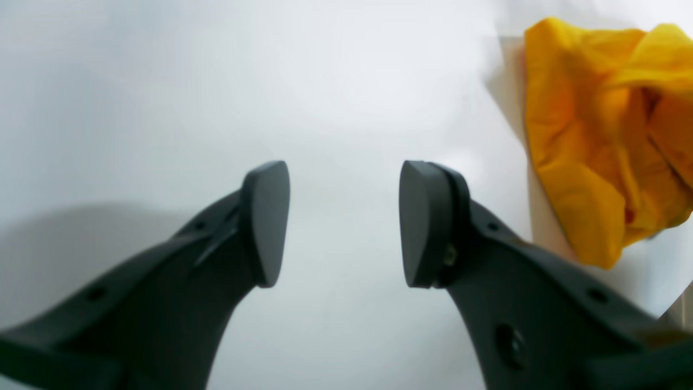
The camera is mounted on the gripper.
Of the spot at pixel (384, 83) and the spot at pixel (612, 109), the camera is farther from the spot at pixel (612, 109).
